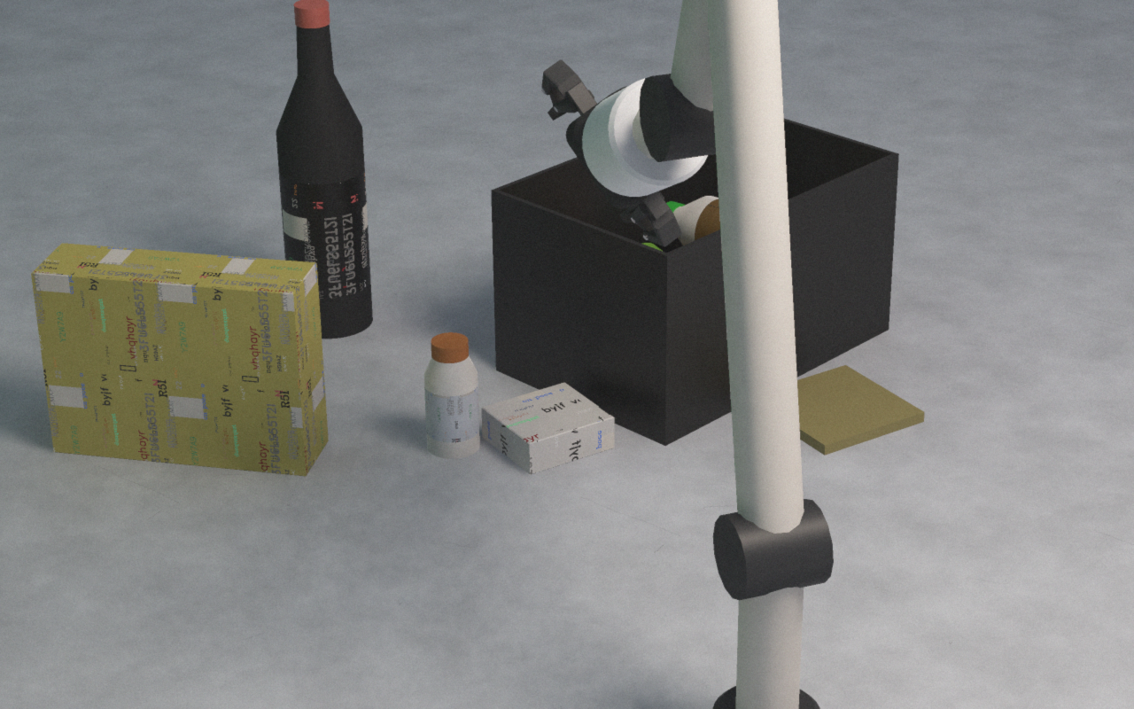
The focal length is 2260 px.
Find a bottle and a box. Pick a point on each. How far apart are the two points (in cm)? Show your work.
Bottle: at (451, 398), depth ≈ 181.1 cm
Box: at (182, 357), depth ≈ 178.6 cm
Difference in the image plane ≈ 21.3 cm
Depth difference = 181.1 - 178.6 = 2.5 cm
Distance = √(difference in the image plane² + depth difference²) = √(21.3² + 2.5²) = 21.4 cm
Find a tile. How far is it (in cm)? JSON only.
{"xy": [849, 410], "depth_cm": 188.4}
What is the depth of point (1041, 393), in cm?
192.8
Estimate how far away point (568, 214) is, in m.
1.976
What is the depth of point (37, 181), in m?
2.385
